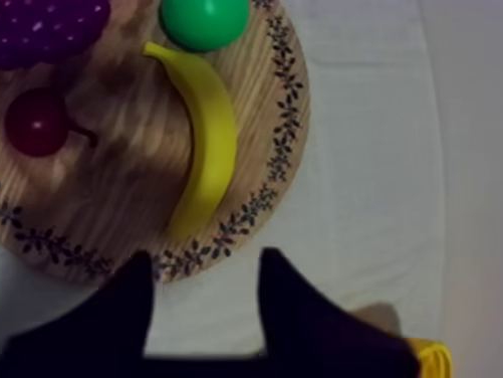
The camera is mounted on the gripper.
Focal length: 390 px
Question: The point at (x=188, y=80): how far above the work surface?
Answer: 2.7 centimeters

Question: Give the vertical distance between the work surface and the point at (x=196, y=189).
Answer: 3.2 centimeters

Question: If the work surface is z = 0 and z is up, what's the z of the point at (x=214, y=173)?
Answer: 3.6 centimeters

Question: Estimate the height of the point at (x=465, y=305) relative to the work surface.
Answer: 3.3 centimeters

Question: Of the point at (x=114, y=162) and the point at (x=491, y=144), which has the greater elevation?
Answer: the point at (x=491, y=144)

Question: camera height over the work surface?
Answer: 29.3 centimeters

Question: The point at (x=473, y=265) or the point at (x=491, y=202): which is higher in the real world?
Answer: the point at (x=491, y=202)

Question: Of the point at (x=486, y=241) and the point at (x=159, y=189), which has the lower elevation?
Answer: the point at (x=159, y=189)

